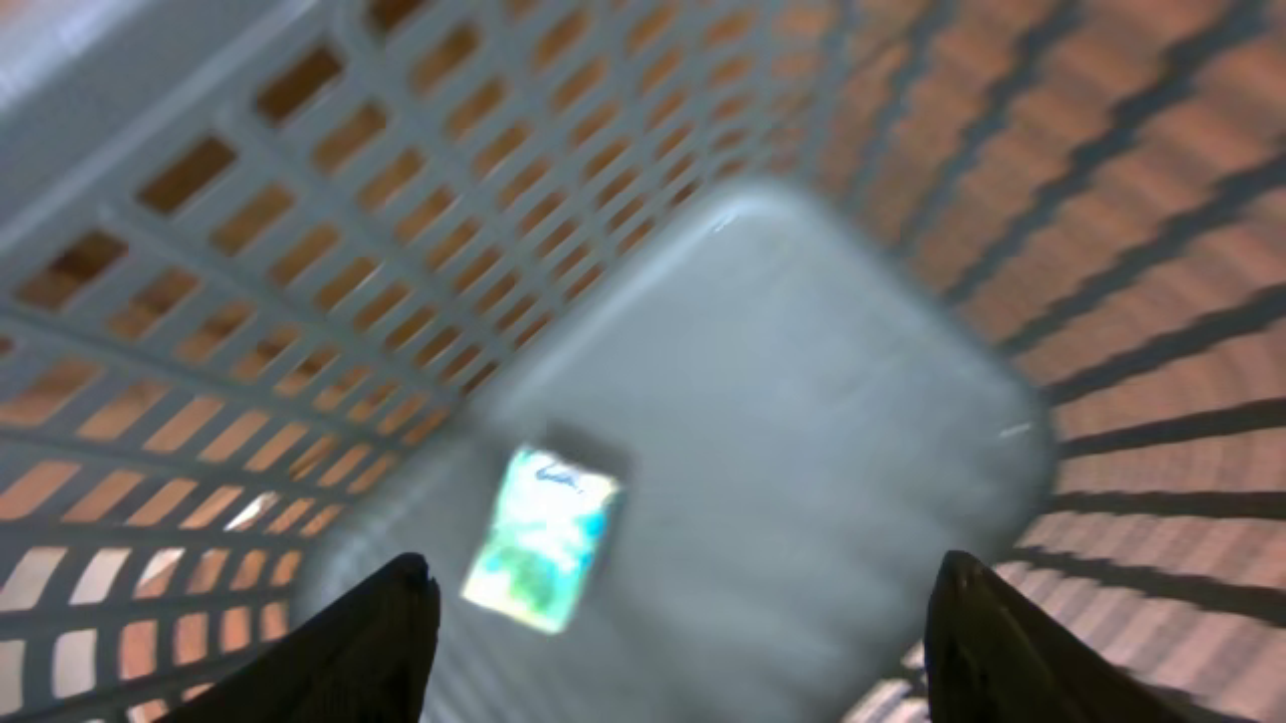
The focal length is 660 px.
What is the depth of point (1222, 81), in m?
0.16
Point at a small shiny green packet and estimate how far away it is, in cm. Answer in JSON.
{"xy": [533, 561], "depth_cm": 31.2}
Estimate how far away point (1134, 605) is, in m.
0.20
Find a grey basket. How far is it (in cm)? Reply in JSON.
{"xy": [332, 189], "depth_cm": 19.4}
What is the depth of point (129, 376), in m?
0.19
